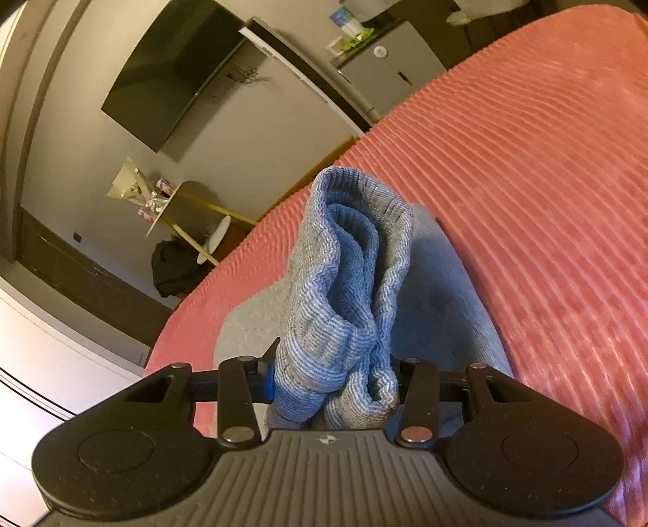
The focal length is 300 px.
Question: distance camera the surface at (93, 303)
Use meters.
Answer: About 2.76 m.

Question: Quick one: depth of the surface at (127, 264) (meters)?
Answer: About 2.38 m.

Question: Would you say the surface at (431, 34) lies more than 0.6 m from where the camera is?
Answer: Yes.

Question: Camera-to-surface at (219, 200) range (meters)?
Answer: About 1.98 m.

Question: Which one's further back, the surface at (361, 25) or the surface at (121, 269)?
Answer: The surface at (121, 269).

Question: Looking at this photo, what's the depth of the surface at (483, 295) (meters)?
Answer: About 0.20 m.

